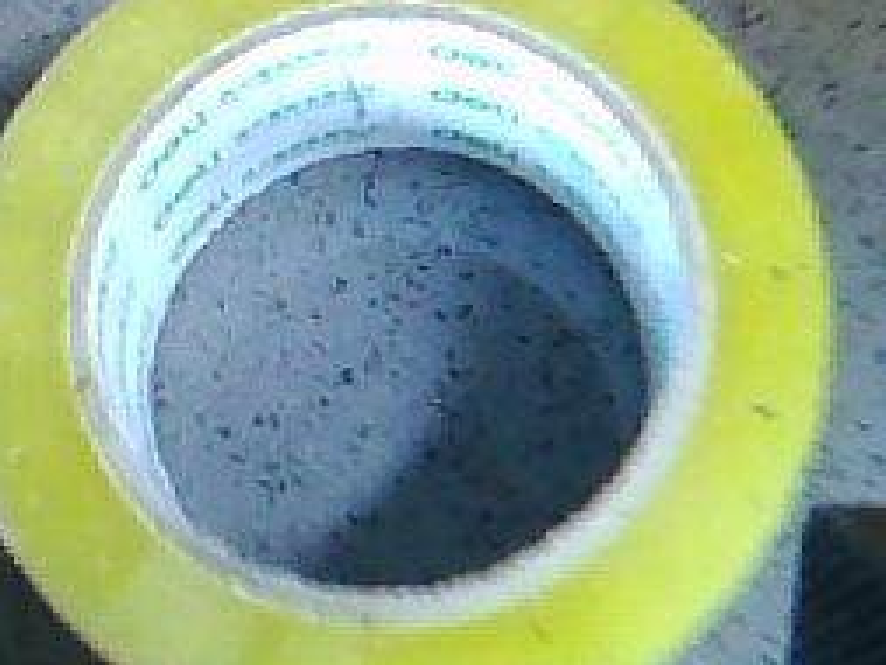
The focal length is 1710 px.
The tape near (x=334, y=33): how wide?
4.4 inches.
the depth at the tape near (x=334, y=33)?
9.3 inches.
